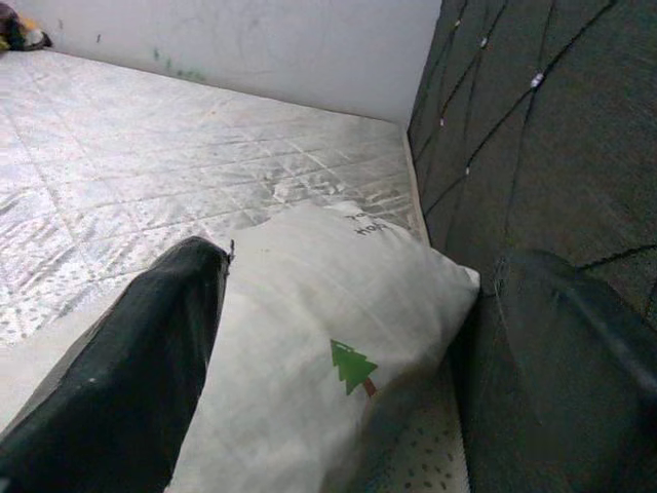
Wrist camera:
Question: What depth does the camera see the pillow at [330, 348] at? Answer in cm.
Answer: About 36.3 cm.

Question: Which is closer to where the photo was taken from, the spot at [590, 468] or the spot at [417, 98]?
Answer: The spot at [590, 468].

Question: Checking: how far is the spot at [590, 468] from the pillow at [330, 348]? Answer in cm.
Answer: About 30.2 cm.

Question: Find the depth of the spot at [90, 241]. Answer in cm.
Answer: About 66.1 cm.

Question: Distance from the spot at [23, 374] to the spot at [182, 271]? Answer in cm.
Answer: About 33.2 cm.

